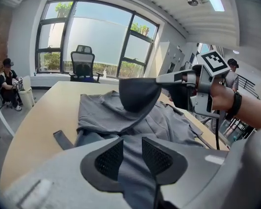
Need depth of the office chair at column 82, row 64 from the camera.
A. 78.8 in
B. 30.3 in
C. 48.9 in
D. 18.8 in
C
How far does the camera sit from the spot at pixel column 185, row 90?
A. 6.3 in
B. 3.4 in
A
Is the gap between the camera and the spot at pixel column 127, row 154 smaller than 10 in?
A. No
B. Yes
B
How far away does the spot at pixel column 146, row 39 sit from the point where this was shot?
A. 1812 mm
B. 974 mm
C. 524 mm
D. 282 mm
A
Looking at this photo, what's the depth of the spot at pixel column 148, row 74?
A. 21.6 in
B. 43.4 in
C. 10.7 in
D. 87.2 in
D
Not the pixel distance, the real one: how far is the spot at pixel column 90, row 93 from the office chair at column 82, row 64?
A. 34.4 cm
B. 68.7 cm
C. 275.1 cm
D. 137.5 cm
D
